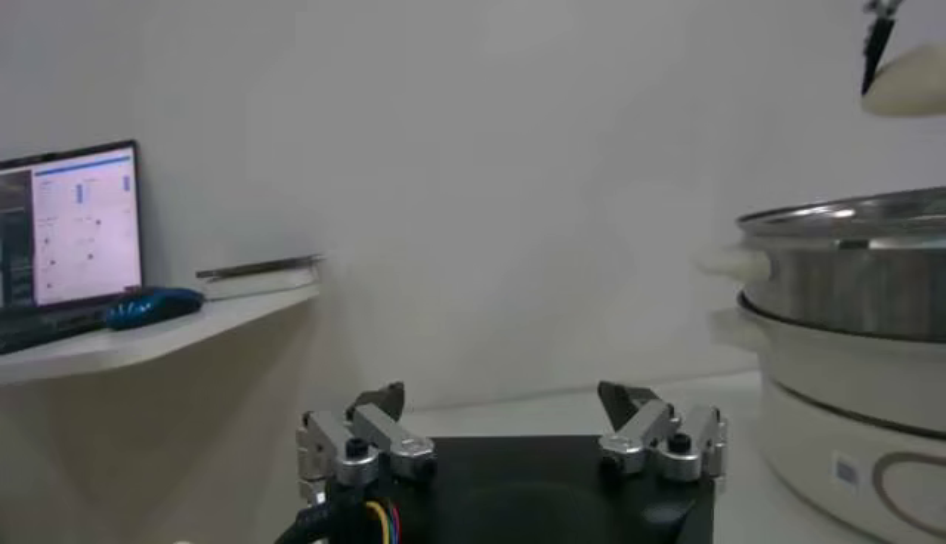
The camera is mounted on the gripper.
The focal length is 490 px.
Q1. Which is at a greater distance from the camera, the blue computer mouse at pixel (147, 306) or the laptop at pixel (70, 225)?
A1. The laptop is further.

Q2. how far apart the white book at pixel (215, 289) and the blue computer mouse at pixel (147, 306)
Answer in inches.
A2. I get 6 inches.

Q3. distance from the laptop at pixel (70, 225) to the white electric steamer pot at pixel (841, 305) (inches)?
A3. Approximately 35 inches.

